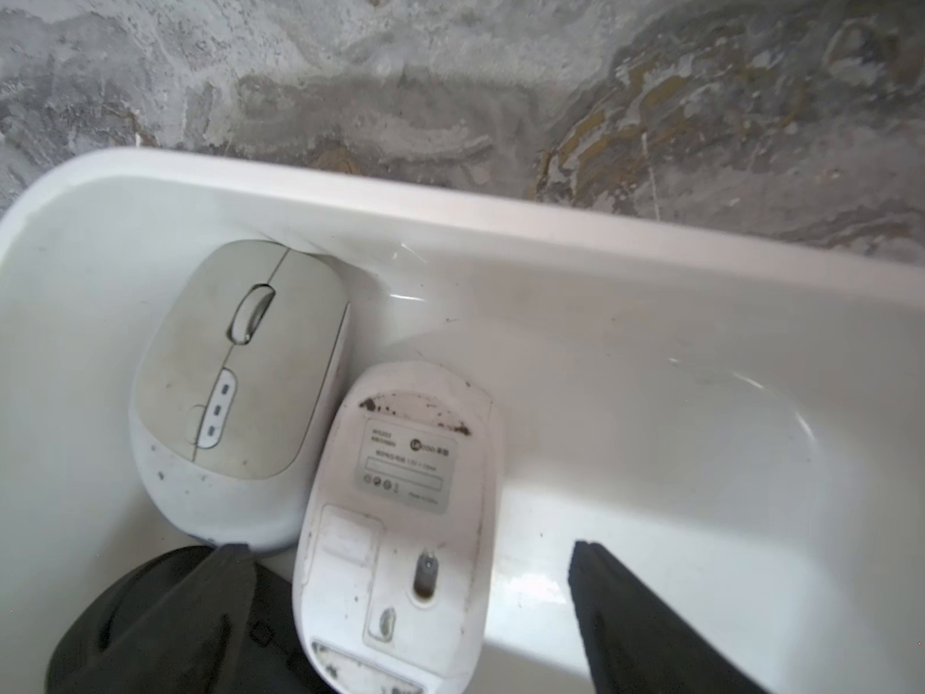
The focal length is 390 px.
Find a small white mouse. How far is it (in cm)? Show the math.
Pixel: (237, 386)
Opposite edges: (192, 535), (281, 246)
Apparent size = √((281 − 192)² + (535 − 246)²) = 302 px
Physical size ≈ 9.2 cm
Distance from the camera = focal length × physical size ÷ apparent size = 390 × 9.2 ÷ 302 = 11.9 cm
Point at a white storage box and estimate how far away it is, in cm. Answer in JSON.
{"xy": [743, 394], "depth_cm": 11.9}
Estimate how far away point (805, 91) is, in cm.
11.2
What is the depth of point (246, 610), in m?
0.094
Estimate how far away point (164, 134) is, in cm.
16.2
